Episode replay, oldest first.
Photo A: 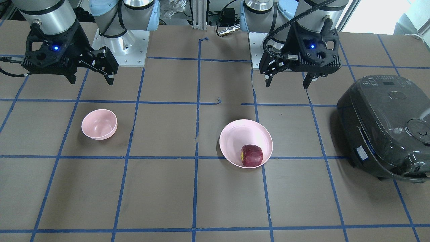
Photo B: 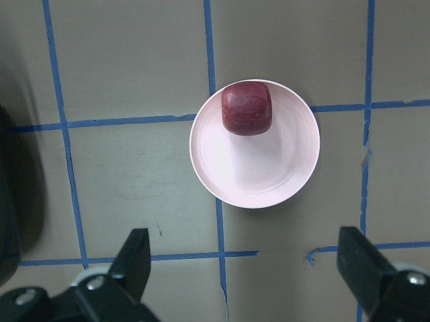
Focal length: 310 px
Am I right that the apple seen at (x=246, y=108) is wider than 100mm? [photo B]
No.
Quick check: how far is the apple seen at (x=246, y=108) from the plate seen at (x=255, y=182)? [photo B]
roughly 143mm
